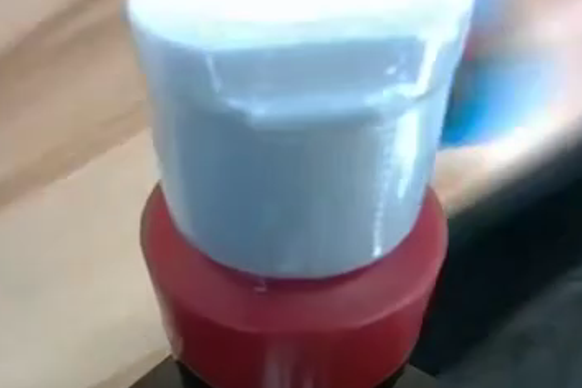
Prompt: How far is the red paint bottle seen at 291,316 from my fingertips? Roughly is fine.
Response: roughly 56 millimeters

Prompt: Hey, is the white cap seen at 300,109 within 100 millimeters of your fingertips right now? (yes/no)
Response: Yes

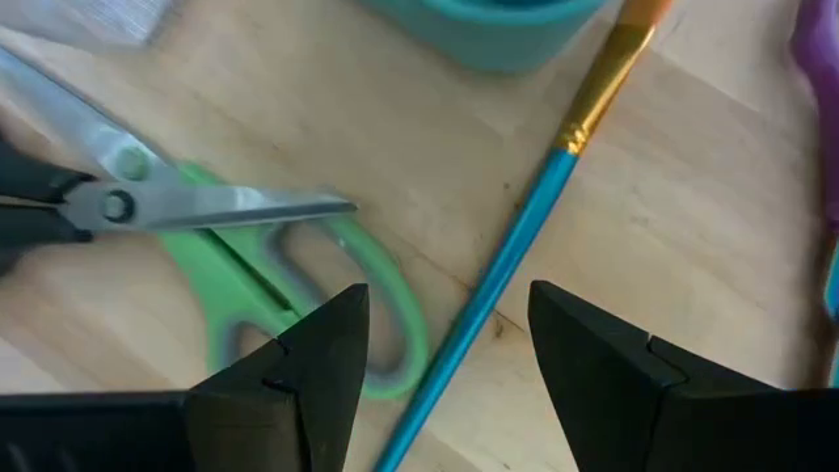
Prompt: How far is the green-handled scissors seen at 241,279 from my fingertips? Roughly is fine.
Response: roughly 72 millimeters

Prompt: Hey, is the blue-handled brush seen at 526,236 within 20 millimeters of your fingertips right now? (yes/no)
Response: No

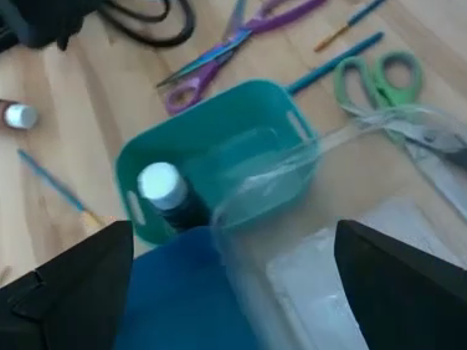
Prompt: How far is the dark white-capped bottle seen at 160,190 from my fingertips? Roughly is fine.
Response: roughly 158 millimeters

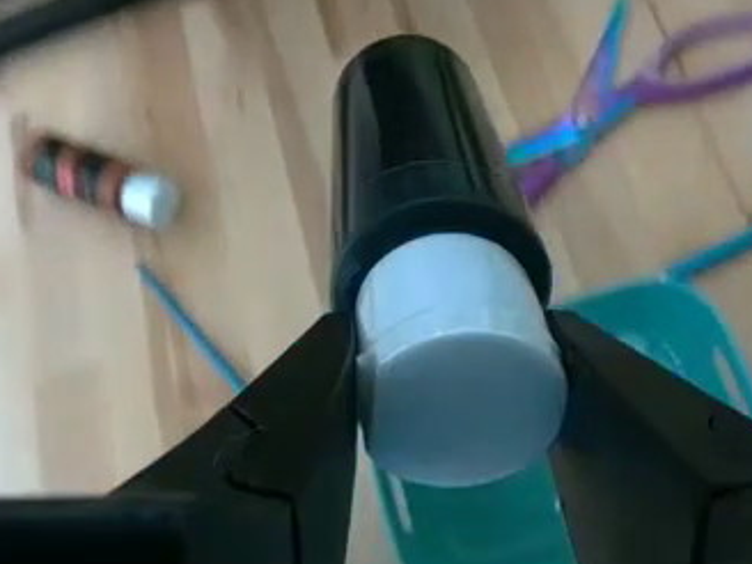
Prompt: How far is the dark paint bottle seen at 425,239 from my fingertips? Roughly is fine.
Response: roughly 17 millimeters

